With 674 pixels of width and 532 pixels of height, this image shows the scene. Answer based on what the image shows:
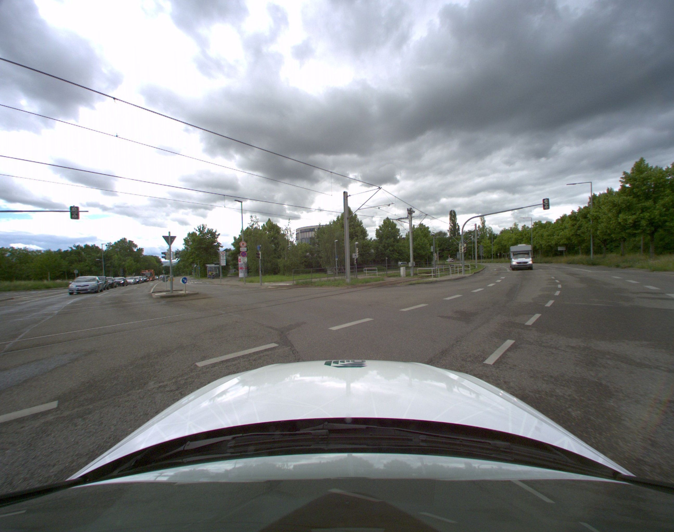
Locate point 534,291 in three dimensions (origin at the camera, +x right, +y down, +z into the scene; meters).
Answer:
(8.67, 1.20, 11.34)

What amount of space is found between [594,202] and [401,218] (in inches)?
1248

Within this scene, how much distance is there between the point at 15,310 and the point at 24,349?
35.6 ft

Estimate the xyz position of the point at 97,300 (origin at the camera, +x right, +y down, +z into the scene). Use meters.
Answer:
(-14.27, 2.09, 14.75)

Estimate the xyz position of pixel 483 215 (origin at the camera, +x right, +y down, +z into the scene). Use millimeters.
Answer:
(14004, -4791, 25008)

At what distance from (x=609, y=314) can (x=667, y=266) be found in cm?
2094

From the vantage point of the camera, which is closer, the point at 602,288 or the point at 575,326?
the point at 575,326

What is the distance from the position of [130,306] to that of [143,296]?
4850mm

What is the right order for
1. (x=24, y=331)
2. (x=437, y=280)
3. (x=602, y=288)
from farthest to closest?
(x=437, y=280)
(x=602, y=288)
(x=24, y=331)

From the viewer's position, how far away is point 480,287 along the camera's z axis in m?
13.7

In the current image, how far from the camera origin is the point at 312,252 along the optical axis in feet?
161

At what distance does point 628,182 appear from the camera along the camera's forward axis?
81.9 feet

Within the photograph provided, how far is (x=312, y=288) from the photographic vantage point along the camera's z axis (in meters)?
17.6

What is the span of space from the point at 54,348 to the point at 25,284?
50944 millimetres

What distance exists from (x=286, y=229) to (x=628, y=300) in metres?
32.8

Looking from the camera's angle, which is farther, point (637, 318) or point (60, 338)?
point (60, 338)

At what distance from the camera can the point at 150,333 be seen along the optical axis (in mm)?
6438

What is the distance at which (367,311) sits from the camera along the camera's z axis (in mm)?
8248

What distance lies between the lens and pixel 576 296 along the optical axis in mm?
9627

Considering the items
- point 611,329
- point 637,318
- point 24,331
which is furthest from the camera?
point 24,331

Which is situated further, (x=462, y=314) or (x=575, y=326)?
(x=462, y=314)

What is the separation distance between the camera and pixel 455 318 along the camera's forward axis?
6.90 metres

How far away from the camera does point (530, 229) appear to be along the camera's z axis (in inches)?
2918
